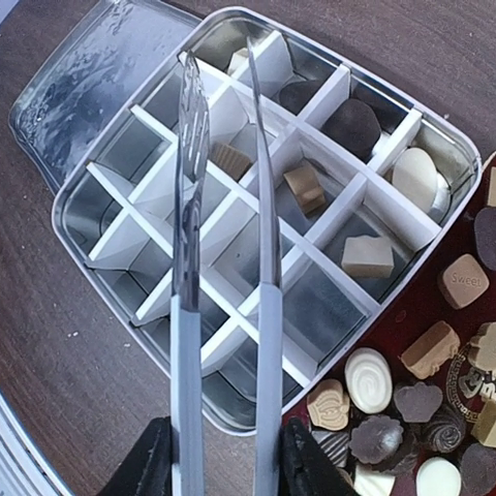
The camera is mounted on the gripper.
- Sweeping sideways from the photo's centre, which direction gets you to the edge without ever passing the white divided box @ (332, 307), right or left?
- Left.
- If the white divided box @ (332, 307) were pushed directly toward the centre of the photo, which way would it move in the image, left or right?
- Left.
